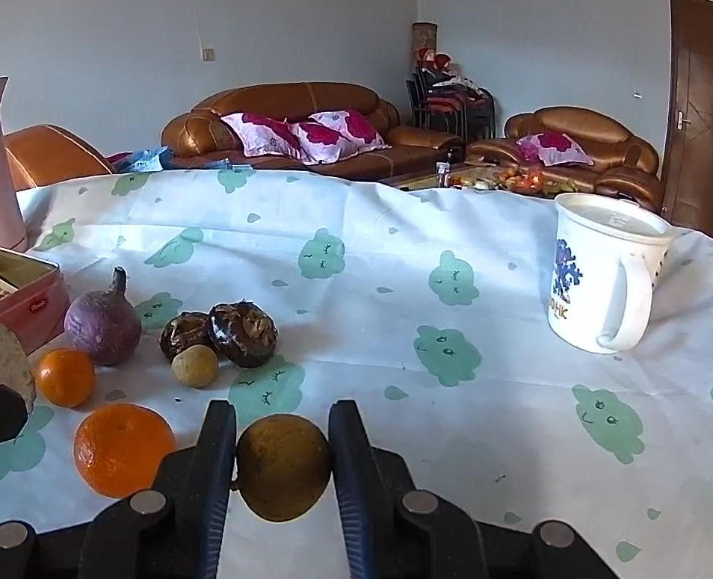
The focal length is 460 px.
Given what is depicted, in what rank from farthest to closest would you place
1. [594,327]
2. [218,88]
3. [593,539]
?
1. [218,88]
2. [594,327]
3. [593,539]

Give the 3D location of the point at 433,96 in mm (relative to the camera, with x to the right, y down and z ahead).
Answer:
(742, -1714, 3841)

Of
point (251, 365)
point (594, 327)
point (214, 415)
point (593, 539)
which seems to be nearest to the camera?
point (214, 415)

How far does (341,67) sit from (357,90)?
1.038 feet

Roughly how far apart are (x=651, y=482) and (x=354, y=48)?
161.08 inches

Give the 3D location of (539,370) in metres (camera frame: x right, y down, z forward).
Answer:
(0.123, 0.052, 0.285)

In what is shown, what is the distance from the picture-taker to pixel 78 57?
2013 millimetres

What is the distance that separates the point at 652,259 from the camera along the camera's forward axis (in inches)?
10.29

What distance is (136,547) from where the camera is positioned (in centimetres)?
6.0

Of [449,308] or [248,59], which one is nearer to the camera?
[449,308]

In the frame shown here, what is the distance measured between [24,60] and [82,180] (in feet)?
7.206

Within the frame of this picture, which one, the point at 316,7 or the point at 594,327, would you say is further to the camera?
the point at 316,7

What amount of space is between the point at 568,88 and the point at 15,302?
4.332 m

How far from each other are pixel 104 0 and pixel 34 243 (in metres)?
2.485

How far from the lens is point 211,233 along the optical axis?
0.438 metres

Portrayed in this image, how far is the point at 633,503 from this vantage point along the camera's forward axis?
7.18 inches

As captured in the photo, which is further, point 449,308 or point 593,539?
point 449,308

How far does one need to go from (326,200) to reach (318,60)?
343.0 cm

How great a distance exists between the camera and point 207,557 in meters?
0.068

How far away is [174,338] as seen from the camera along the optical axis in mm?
267

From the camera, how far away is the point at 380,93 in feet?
13.213

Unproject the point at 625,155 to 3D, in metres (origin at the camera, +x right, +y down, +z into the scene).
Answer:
(2.125, -1.010, 3.006)

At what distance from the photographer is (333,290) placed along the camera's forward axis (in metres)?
0.369
